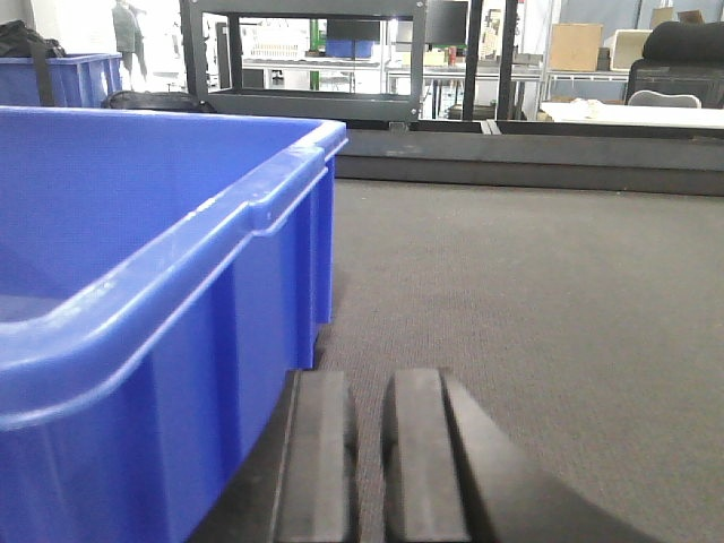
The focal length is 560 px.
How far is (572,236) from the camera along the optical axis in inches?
28.75

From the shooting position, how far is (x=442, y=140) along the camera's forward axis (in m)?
0.961

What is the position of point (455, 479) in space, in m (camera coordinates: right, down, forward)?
(0.013, 0.032, 0.079)

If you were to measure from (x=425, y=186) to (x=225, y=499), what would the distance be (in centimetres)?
91.9

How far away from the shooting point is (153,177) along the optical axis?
1.476 ft

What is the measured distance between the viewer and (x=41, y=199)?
0.470m

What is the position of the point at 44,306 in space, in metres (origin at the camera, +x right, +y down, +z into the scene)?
(-0.272, 0.046, 0.485)

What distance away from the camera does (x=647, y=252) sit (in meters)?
0.674

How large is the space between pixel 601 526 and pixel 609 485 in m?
0.295

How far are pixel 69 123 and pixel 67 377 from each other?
1.257 ft

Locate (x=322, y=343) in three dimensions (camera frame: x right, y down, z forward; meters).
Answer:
(-0.032, 0.075, 0.463)

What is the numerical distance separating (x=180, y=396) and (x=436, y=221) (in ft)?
2.048

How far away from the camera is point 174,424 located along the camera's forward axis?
18.8cm

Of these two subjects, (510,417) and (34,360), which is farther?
(510,417)

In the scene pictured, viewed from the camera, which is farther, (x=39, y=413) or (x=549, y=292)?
(x=549, y=292)

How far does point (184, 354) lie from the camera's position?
191 millimetres

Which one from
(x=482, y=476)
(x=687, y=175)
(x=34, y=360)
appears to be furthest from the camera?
(x=687, y=175)

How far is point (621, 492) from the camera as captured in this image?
1.035 feet

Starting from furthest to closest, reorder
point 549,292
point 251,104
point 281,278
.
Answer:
1. point 251,104
2. point 549,292
3. point 281,278

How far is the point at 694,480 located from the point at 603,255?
0.380 meters

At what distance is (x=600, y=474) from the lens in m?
0.329

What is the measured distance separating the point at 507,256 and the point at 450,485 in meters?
0.606

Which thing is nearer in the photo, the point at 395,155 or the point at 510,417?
the point at 510,417
